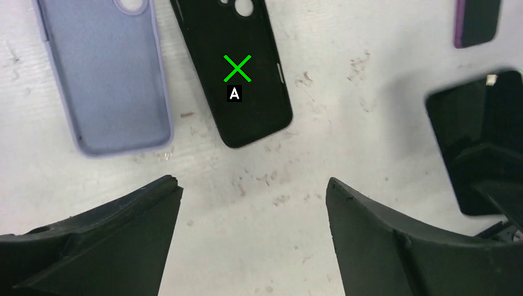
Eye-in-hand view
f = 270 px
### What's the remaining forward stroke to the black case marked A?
12.8 cm

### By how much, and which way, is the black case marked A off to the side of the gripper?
Left: 1.7 cm

